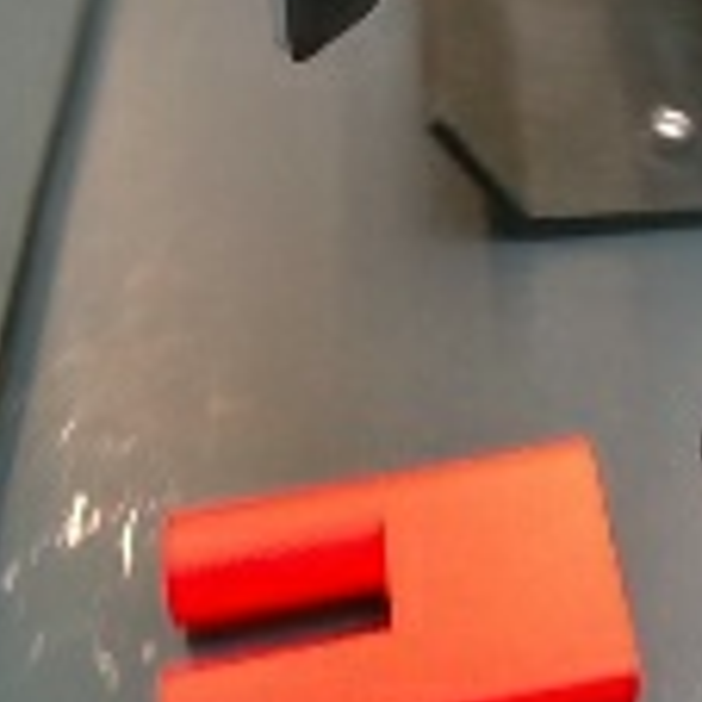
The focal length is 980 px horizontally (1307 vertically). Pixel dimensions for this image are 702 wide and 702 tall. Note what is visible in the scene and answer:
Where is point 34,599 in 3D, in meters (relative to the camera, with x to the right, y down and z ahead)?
(-0.077, 0.046, 0.245)

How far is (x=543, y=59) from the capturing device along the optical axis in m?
0.318

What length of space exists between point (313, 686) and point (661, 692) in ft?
0.258

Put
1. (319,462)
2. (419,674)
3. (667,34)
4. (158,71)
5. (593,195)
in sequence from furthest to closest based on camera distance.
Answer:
(158,71) > (667,34) > (593,195) > (319,462) > (419,674)

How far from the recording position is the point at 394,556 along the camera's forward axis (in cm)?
21.6

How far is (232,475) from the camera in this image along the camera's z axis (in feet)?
0.843

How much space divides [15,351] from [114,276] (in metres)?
0.032

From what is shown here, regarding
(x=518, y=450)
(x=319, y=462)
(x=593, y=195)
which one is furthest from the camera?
(x=593, y=195)

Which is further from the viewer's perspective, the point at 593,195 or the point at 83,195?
the point at 83,195

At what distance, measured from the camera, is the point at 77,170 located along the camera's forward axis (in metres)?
0.324

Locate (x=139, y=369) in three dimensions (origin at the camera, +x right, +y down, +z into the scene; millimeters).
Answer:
(-58, 4, 279)

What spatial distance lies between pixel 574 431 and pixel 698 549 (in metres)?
0.040

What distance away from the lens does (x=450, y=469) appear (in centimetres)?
22.7

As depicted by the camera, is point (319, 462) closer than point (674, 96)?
Yes

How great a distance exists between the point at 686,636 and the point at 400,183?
0.456 ft

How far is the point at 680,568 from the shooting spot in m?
0.228

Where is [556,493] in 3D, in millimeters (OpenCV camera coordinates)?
(47, 25, 219)

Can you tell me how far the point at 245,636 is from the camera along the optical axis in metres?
0.233

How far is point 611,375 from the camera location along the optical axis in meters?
0.259

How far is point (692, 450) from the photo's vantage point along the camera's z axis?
0.800ft

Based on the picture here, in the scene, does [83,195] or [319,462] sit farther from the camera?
[83,195]

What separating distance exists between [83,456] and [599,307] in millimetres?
144
